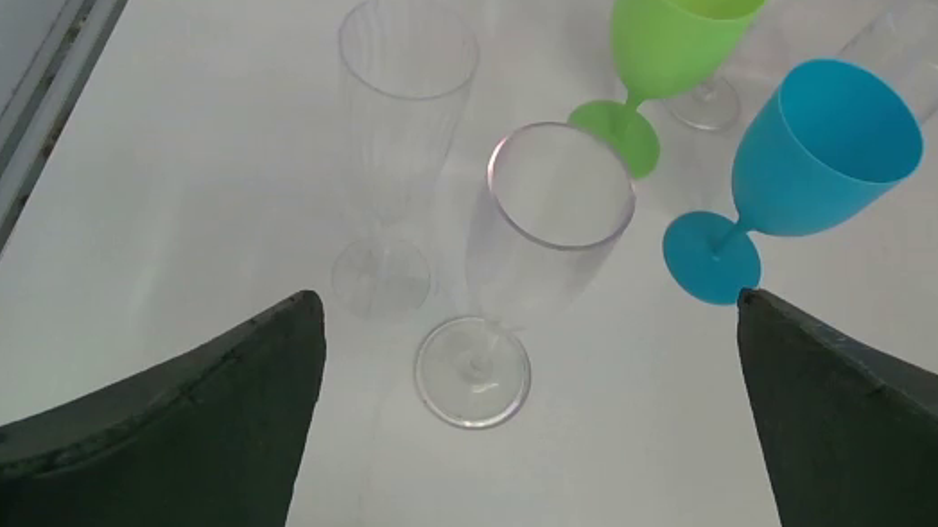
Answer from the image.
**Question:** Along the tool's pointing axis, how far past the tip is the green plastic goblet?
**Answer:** 25.2 cm in the pointing direction.

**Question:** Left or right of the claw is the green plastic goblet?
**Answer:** The answer is right.

